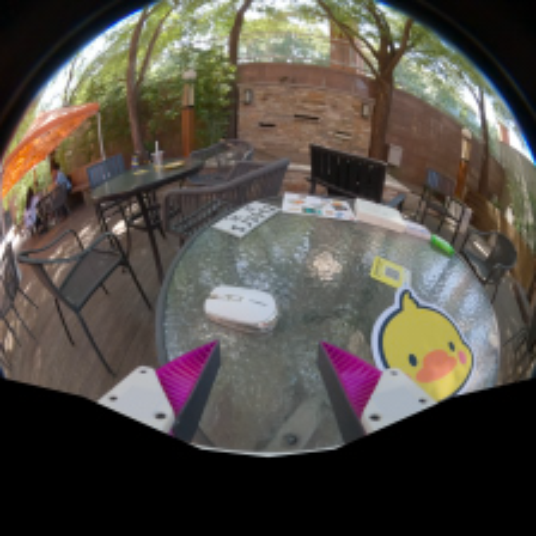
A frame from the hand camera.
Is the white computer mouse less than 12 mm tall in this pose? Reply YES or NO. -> NO
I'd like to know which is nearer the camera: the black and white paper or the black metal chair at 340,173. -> black and white paper
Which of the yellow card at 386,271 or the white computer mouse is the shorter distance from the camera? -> white computer mouse
